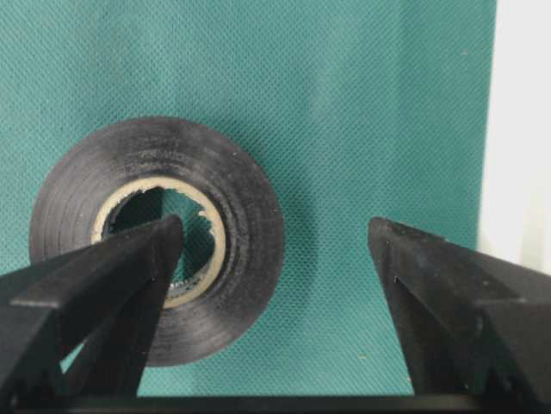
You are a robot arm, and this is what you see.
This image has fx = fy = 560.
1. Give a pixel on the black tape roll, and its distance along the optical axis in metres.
x=250, y=233, 0.160 meters
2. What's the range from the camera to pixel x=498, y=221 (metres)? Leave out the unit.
0.185
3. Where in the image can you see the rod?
no rod in this image
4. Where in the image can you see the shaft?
not found
